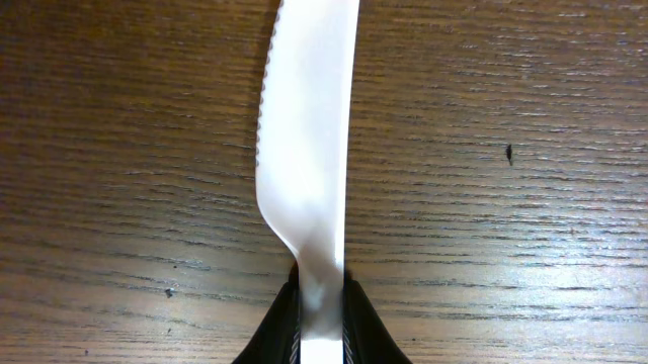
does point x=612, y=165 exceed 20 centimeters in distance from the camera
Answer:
no
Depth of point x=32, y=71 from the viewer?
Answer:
8 centimeters
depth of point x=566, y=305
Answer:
10 centimeters
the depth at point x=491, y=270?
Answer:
10 centimeters
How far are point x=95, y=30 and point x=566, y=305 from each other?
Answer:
15 centimeters
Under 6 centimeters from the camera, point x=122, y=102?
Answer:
no
